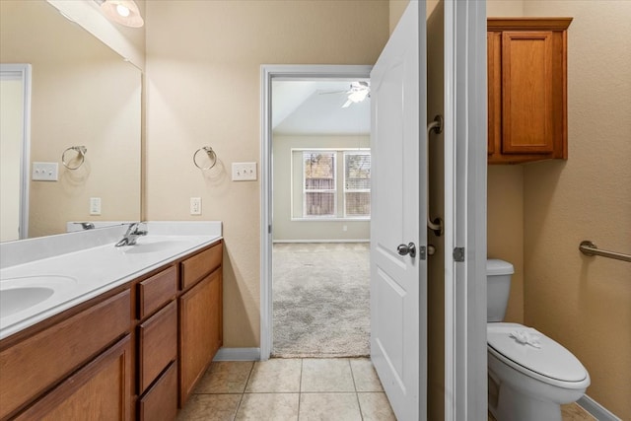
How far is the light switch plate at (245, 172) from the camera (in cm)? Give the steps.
Edges: (231, 171), (257, 171)
Real span: about 18.3 cm
Apparent span = 257 - 231 = 26 px
Focal length: about 280 px
Distance = focal length * real span / apparent span = 280 * 18.3 / 26 = 197.1 cm
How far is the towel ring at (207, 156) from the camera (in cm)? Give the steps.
Edges: (192, 158), (217, 158)
Real span: about 17.6 cm
Apparent span = 217 - 192 = 25 px
Distance = focal length * real span / apparent span = 280 * 17.6 / 25 = 197.1 cm
